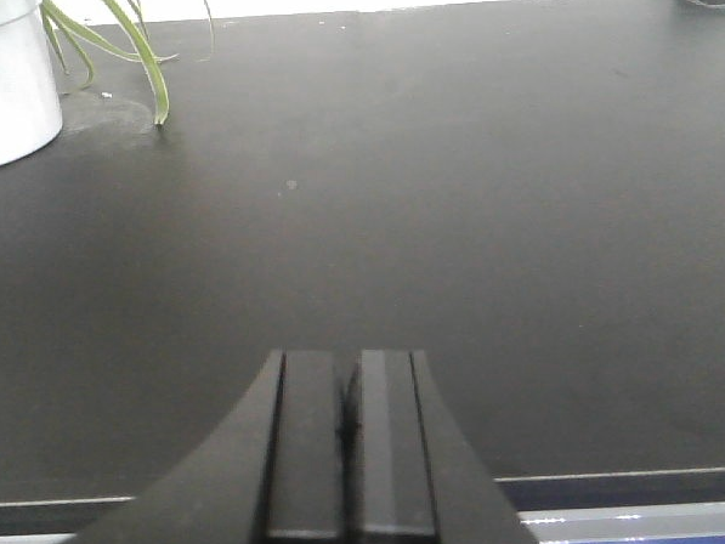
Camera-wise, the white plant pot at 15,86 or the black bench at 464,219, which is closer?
That would be the black bench.
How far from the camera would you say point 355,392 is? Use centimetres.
Estimated at 10.3 cm.
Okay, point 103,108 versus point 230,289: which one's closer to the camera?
Point 230,289 is in front.
